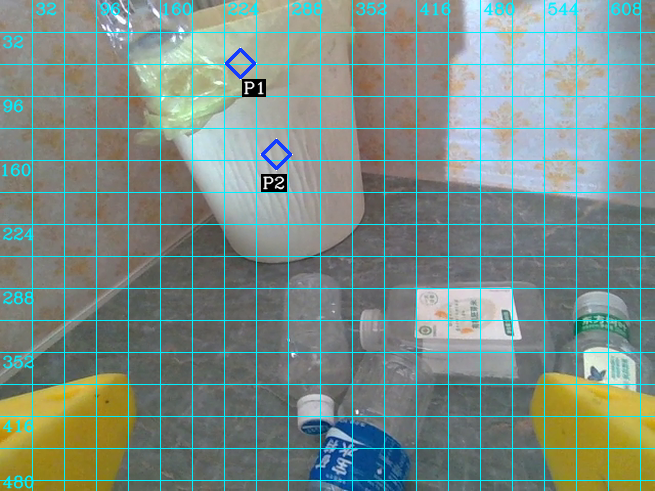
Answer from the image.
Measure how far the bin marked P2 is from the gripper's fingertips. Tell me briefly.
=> It's 38.4 centimeters.
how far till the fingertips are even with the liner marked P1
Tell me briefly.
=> Looks like 34.3 centimeters.
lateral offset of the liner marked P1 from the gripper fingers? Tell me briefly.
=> My estimate is 8.6 centimeters left.
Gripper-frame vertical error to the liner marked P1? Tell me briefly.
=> 5.9 centimeters up.
